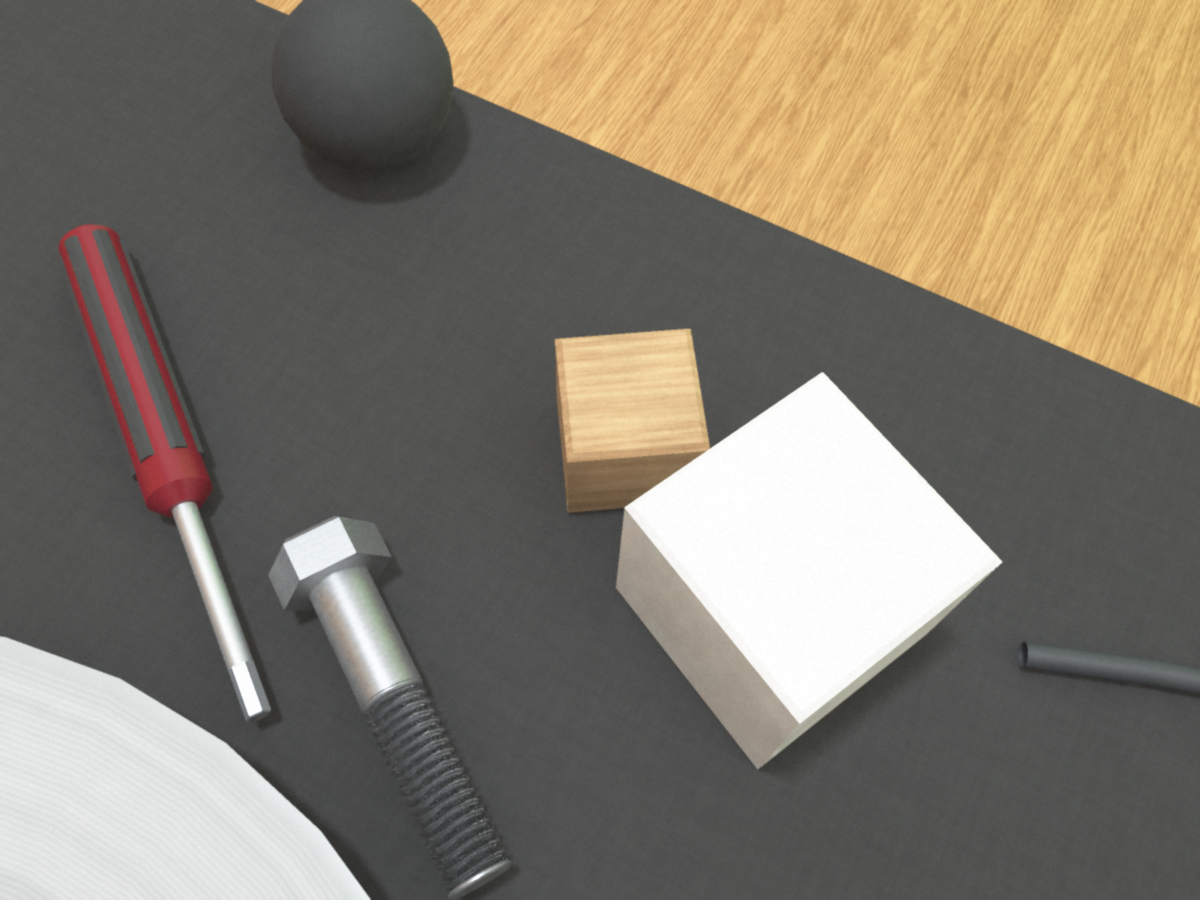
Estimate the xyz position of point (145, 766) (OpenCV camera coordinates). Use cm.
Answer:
(-7.5, 5.2, 17.7)

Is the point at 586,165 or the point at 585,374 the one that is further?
the point at 586,165

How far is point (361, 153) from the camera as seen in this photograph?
234mm

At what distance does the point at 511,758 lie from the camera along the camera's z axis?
197mm

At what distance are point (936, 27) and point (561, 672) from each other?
132.1 cm

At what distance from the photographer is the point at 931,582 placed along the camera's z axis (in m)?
0.17

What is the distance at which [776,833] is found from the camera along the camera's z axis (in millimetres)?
192

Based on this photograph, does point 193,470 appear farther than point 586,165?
No

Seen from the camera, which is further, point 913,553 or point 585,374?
point 585,374

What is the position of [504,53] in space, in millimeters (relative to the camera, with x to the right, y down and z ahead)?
(-114, -475, 1289)

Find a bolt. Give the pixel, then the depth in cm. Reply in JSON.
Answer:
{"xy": [390, 692], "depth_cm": 18.7}

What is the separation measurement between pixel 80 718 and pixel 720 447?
116 mm

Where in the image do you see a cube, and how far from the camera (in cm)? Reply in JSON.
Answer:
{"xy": [626, 414], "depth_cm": 19.8}

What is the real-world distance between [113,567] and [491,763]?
0.276 feet

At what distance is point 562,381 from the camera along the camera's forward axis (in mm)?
202

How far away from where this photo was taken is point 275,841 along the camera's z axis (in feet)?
0.56

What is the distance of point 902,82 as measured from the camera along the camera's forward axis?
1282mm

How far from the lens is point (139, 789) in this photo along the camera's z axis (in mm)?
176
